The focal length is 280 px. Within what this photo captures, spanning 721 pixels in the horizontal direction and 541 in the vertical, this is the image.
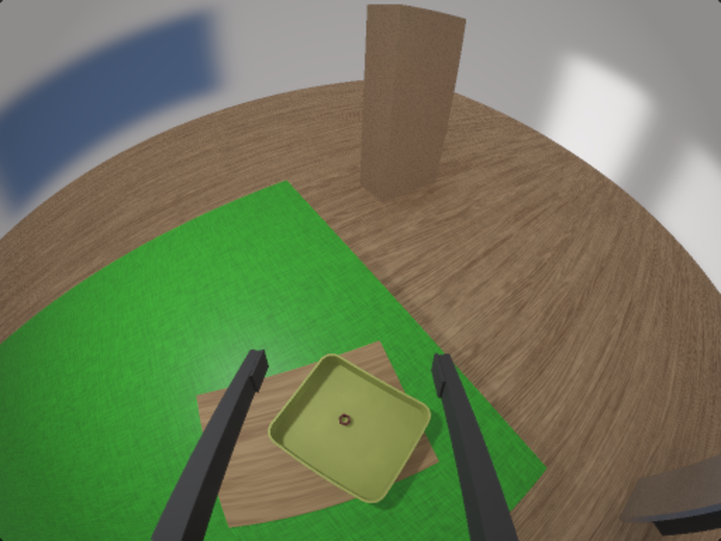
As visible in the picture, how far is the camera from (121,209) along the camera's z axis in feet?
6.13

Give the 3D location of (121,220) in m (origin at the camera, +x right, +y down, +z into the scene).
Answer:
(-2.064, -0.432, 1.766)

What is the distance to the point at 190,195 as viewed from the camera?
1946 mm

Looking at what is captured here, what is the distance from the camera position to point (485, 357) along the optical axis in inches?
46.77

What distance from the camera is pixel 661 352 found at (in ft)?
3.61

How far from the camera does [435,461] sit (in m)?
0.33

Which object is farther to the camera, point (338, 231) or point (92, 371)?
point (338, 231)

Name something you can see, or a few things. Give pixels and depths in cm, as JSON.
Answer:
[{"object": "tray", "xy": [356, 443], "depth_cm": 34.8}]

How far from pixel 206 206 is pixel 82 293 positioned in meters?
1.53

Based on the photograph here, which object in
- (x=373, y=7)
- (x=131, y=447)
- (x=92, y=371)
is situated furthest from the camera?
(x=373, y=7)

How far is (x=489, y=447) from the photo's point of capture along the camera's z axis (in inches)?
13.43

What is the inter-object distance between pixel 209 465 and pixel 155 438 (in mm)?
423

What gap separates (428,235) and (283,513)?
5.283 ft

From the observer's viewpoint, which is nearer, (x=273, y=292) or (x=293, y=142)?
(x=273, y=292)

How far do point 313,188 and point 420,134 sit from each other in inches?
33.77

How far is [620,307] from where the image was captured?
1.36m

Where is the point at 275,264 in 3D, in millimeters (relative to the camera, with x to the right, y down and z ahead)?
(-177, -13, 560)

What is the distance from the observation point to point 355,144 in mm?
2475
